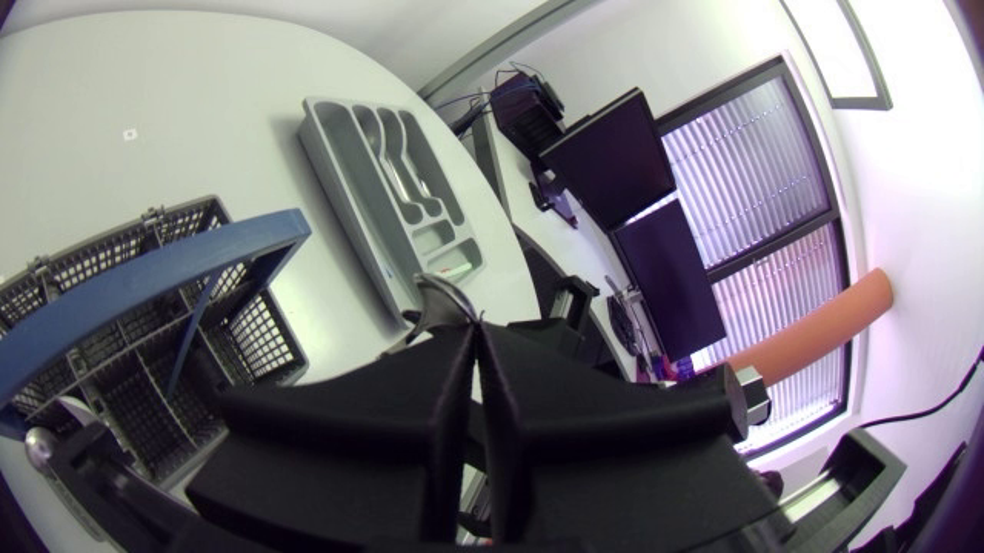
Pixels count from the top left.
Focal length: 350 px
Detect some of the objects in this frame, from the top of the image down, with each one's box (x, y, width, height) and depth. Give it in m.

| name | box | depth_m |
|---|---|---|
| window blind | [663, 77, 167, 190] | 1.838 |
| black computer monitor | [540, 89, 136, 141] | 1.266 |
| gray cutlery tray | [298, 98, 185, 220] | 0.500 |
| metal spoon | [357, 109, 54, 94] | 0.553 |
| black computer monitor | [612, 201, 114, 160] | 1.631 |

